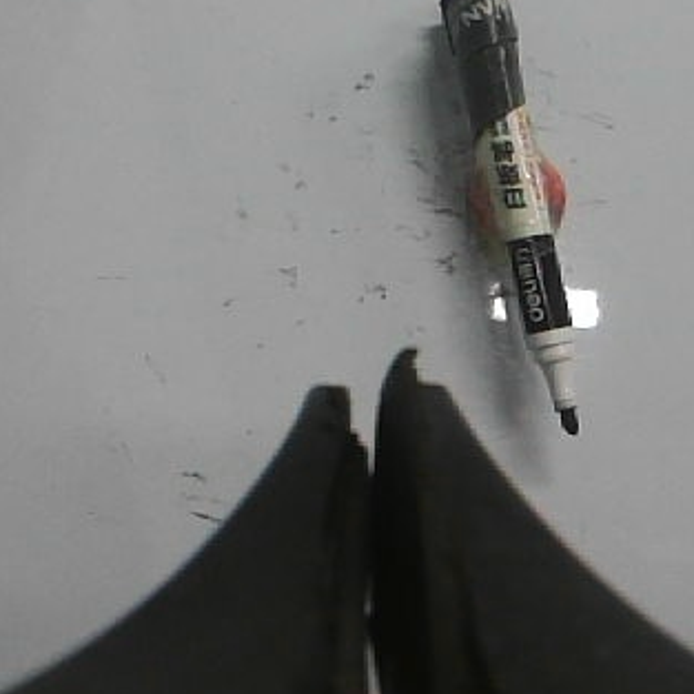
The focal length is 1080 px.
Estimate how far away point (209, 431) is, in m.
0.344
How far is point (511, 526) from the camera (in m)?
0.089
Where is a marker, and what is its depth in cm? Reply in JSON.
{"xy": [477, 14], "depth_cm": 33.0}
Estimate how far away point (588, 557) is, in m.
0.334
